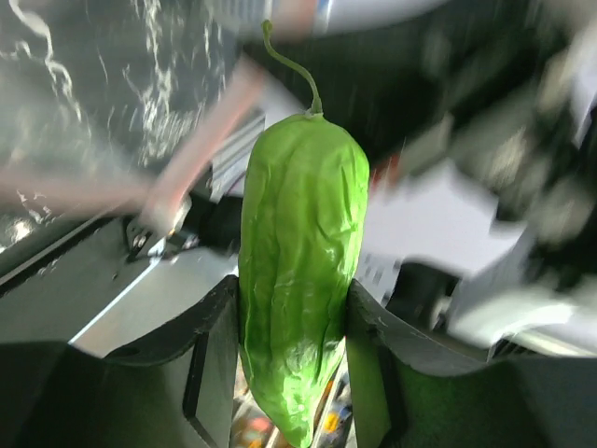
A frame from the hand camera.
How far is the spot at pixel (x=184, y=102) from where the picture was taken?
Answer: 19.6 in
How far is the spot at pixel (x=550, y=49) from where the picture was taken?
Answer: 5.4 in
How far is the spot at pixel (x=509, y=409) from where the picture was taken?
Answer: 1.3 in
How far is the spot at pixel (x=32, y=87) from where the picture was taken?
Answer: 11.6 in
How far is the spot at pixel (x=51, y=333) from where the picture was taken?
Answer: 16.4 in
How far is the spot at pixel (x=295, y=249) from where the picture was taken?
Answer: 4.5 in
